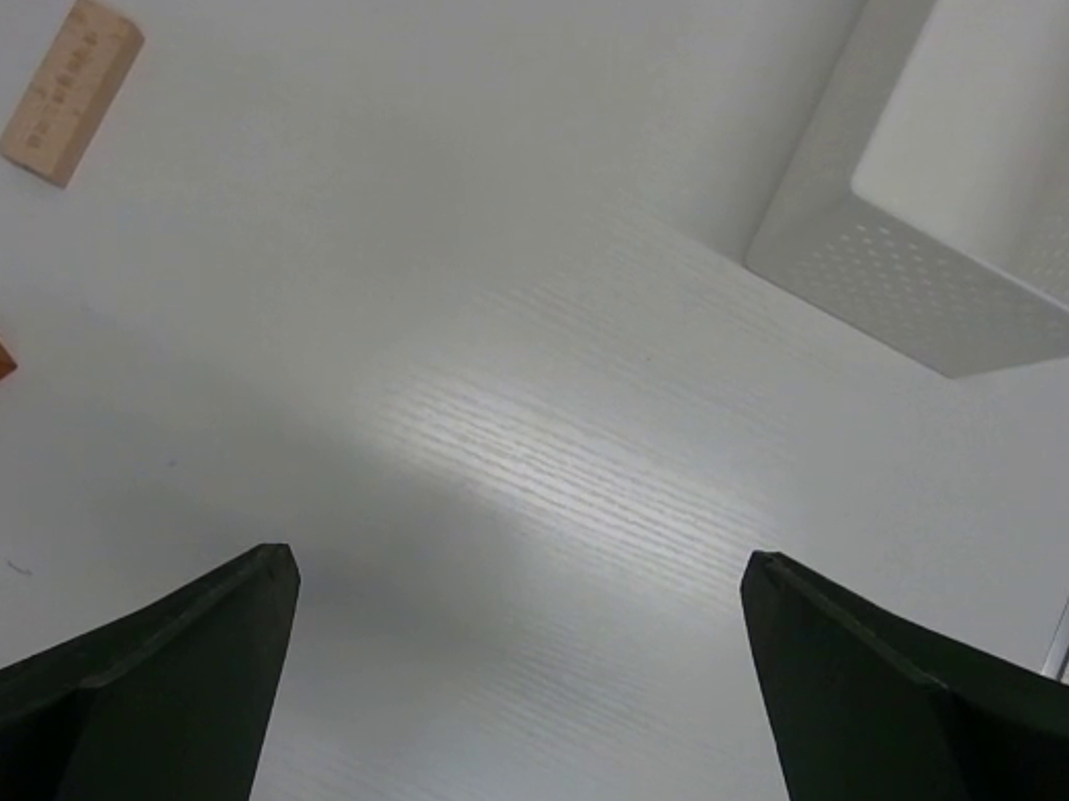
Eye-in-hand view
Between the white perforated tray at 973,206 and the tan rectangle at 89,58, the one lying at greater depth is the white perforated tray.
